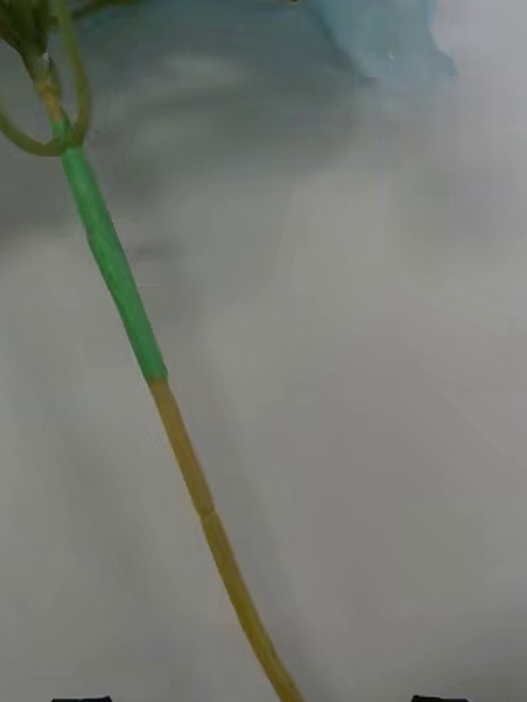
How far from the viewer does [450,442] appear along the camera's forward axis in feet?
0.43

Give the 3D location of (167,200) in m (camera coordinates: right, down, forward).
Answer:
(-0.021, -0.032, 0.141)

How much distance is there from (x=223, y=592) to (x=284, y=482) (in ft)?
0.08

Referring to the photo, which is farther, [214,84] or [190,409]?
[214,84]

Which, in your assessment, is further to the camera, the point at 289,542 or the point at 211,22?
the point at 211,22

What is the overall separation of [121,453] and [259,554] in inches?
1.27

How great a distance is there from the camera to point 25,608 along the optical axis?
0.11m

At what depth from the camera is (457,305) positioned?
14.3cm

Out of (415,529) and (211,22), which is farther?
(211,22)

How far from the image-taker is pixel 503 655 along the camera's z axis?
0.389 ft

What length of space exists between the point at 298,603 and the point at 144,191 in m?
0.09

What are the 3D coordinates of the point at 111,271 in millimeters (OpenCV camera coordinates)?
(-30, -16, 128)

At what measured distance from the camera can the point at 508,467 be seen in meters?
0.13

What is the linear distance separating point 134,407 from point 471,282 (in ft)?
0.26

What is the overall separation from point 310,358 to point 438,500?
0.04m

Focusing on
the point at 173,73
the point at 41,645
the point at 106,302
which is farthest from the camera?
the point at 173,73

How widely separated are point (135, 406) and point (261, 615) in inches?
1.81

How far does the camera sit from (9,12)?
14.0 cm

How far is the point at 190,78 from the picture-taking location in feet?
0.50

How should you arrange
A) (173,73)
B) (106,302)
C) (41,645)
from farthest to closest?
(173,73) > (106,302) > (41,645)

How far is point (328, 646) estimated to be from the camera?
4.53 inches

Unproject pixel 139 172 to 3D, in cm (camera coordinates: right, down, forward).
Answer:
(-2.7, -3.8, 14.3)

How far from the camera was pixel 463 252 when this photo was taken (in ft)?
0.48
